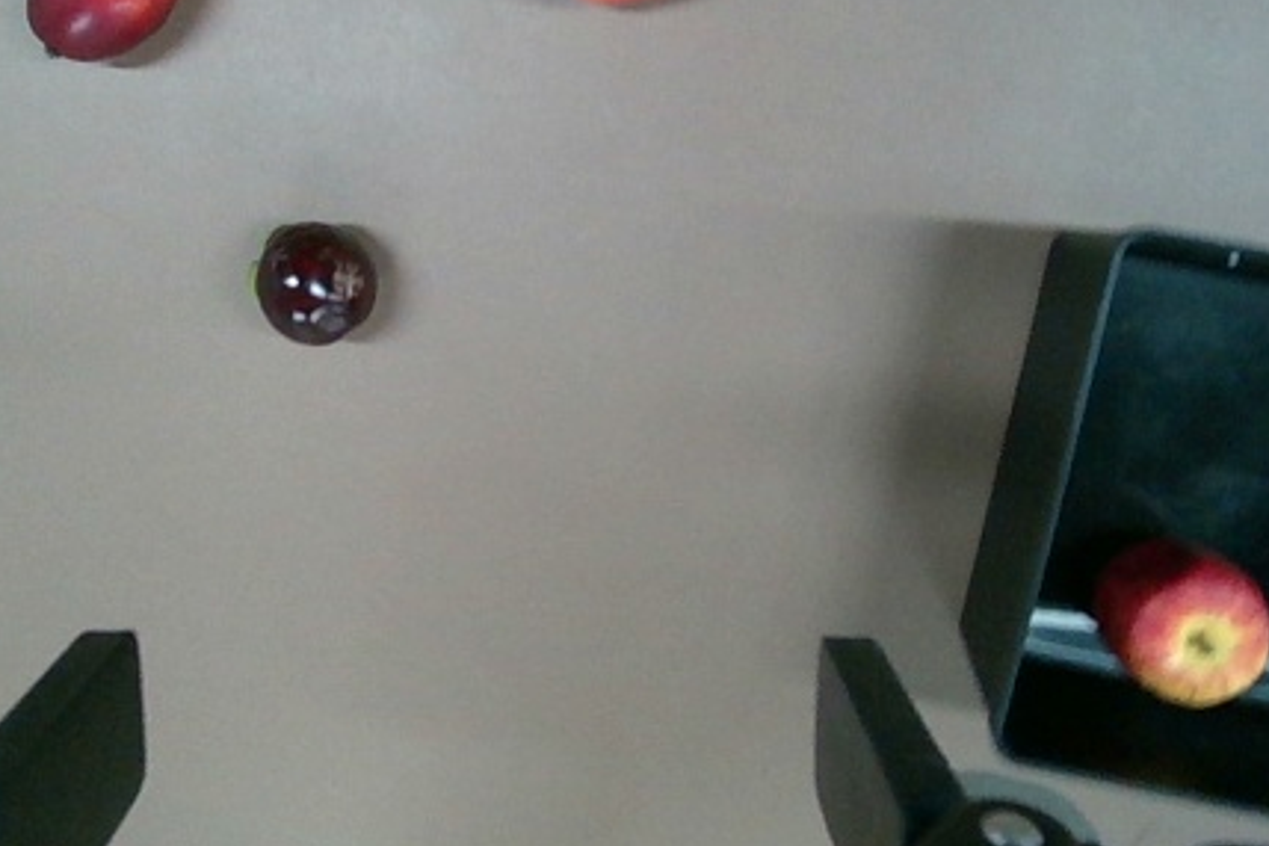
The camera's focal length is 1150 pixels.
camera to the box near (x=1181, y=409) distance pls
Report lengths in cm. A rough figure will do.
about 57 centimetres

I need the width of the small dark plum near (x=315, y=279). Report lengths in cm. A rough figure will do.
about 6 centimetres

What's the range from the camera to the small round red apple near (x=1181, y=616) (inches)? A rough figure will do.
about 20 inches

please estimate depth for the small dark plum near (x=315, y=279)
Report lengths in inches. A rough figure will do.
about 22 inches

